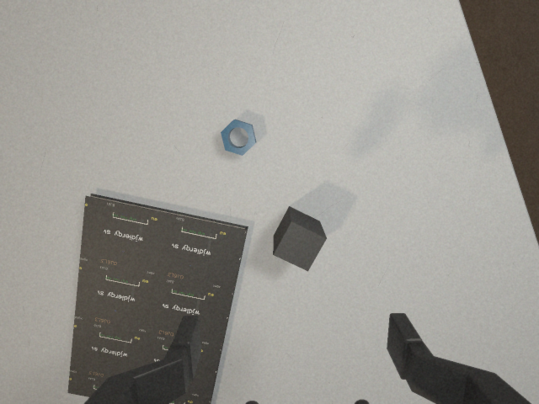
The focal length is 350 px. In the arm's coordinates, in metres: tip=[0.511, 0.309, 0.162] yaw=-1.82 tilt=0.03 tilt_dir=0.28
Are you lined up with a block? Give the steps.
Block: pixel (298, 238)
Going straight down, the gripper lands at: (287, 252)
Gap right in the picture ≈ 0.009 m
Gap up in the picture ≈ 0.012 m
Picture right, in the arm's axes = (cos(yaw), sin(yaw)) = (cos(-1.82), sin(-1.82)) = (-0.247, -0.969)
Picture up, in the arm's axes = (-sin(yaw), cos(yaw)) = (0.969, -0.247)
Move = gap right × picture right + gap up × picture up = 0.009 × (-0.247, -0.969) + 0.012 × (0.969, -0.247) = (0.009, -0.012) m
Goal = tip + move = (0.511, 0.309) + (0.009, -0.012) = (0.520, 0.297) m
Distance to move = √(0.009² + (-0.012)²) = 0.015 m
Lined up (within 0.02 m)? 0.015 < 0.02, so yes
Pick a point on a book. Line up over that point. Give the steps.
Book: pixel (150, 290)
Going straight down, the gripper lands at: (287, 252)
Gap right in the picture ≈ -0.124 m
Gap up in the picture ≈ -0.050 m
Picture right, in the arm's axes = (cos(yaw), sin(yaw)) = (cos(-1.82), sin(-1.82)) = (-0.247, -0.969)
Picture up, in the arm's axes = (-sin(yaw), cos(yaw)) = (0.969, -0.247)
Move = gap right × picture right + gap up × picture up = -0.124 × (-0.247, -0.969) + (-0.050) × (0.969, -0.247) = (-0.018, 0.133) m
Goal = tip + move = (0.511, 0.309) + (-0.018, 0.133) = (0.493, 0.442) m
Distance to move = √((-0.018)² + 0.133²) = 0.134 m
Lined up before moving (within 0.02 m)? 0.134 ≥ 0.02, so no
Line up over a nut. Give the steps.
Nut: pixel (229, 143)
Going straight down, the gripper lands at: (287, 252)
Gap right in the picture ≈ -0.045 m
Gap up in the picture ≈ 0.083 m
Picture right, in the arm's axes = (cos(yaw), sin(yaw)) = (cos(-1.82), sin(-1.82)) = (-0.247, -0.969)
Picture up, in the arm's axes = (-sin(yaw), cos(yaw)) = (0.969, -0.247)
Move = gap right × picture right + gap up × picture up = -0.045 × (-0.247, -0.969) + 0.083 × (0.969, -0.247) = (0.092, 0.023) m
Goal = tip + move = (0.511, 0.309) + (0.092, 0.023) = (0.603, 0.332) m
Distance to move = √(0.092² + 0.023²) = 0.095 m
Lined up before moving (within 0.02 m)? 0.095 ≥ 0.02, so no
